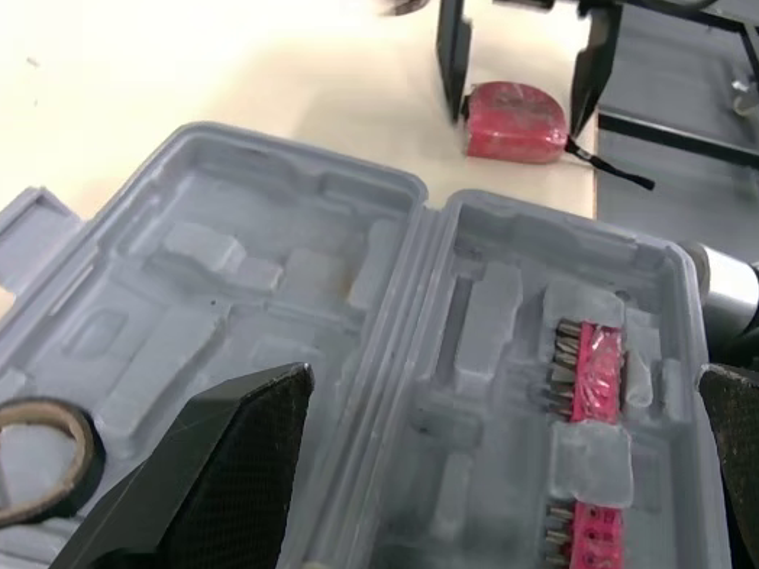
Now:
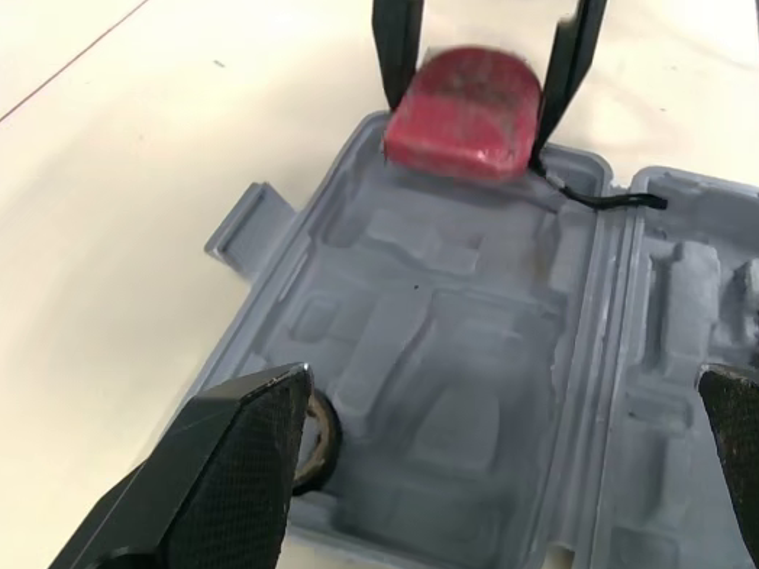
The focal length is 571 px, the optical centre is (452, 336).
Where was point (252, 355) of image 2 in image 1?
[11, 371]
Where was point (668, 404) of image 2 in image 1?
[461, 421]
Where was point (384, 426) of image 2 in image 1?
[152, 446]
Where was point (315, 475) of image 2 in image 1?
[61, 501]
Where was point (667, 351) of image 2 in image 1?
[457, 368]
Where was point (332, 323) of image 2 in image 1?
[112, 339]
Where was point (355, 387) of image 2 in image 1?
[122, 406]
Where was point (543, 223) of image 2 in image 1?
[355, 241]
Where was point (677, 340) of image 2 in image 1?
[468, 357]
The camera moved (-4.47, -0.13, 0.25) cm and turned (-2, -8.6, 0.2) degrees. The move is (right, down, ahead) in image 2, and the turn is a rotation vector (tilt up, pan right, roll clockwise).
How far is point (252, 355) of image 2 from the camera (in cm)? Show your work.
Same point in image 1: (11, 371)
Lens distortion: small
Corrected for the turn = (11, 371) rotated by (2, 8.6, -0.2) degrees = (135, 350)
Parallax in x = 135 - 252 = -117 px
Pixels from centre = 135 - 452 = -317 px
Depth = (focal length * move right - pixels from centre * move ahead) / parallax = (571 * (-4.47) - (-317) * 0.25) / (-117) = (-2552.37 - (-79.25)) / (-117) = -2473.12 / (-117) = 21.1 cm
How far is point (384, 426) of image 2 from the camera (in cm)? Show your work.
Same point in image 1: (152, 446)
Lens distortion: small
Corrected for the turn = (152, 446) rotated by (2, 8.6, -0.2) degrees = (256, 420)
Parallax in x = 256 - 384 = -128 px
Pixels from centre = 256 - 452 = -196 px
Depth = (focal length * move right - pixels from centre * move ahead) / parallax = (571 * (-4.47) - (-196) * 0.25) / (-128) = (-2552.37 - (-49)) / (-128) = -2503.37 / (-128) = 19.6 cm
